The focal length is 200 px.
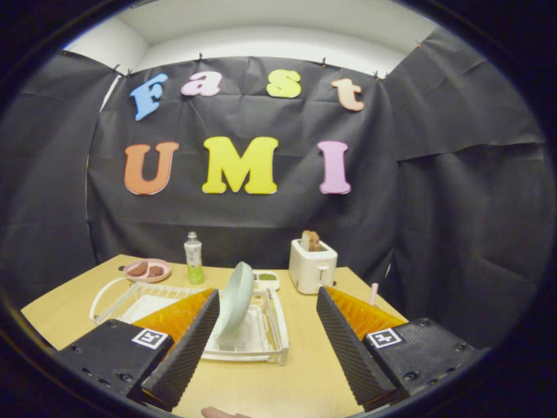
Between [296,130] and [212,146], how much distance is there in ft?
1.362

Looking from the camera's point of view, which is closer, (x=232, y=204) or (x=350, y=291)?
(x=350, y=291)

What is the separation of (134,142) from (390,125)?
144.7 cm

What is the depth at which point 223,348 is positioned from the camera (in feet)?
0.998

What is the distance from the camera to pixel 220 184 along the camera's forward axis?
0.858m

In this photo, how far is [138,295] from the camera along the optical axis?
1.436 ft

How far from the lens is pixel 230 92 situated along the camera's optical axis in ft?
2.644

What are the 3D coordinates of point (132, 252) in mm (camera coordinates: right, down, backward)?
(-768, 258, -793)

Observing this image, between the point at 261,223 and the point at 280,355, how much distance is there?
67.9 centimetres

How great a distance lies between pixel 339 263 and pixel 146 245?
1019mm

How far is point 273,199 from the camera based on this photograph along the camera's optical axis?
2.947 feet

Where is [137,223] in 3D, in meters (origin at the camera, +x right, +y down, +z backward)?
(-0.712, 0.078, -0.793)

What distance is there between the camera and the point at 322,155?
913 millimetres

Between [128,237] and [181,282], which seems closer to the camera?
[181,282]

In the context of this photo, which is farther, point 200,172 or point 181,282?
point 200,172

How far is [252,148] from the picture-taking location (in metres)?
0.865

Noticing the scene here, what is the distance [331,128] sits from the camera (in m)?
0.911
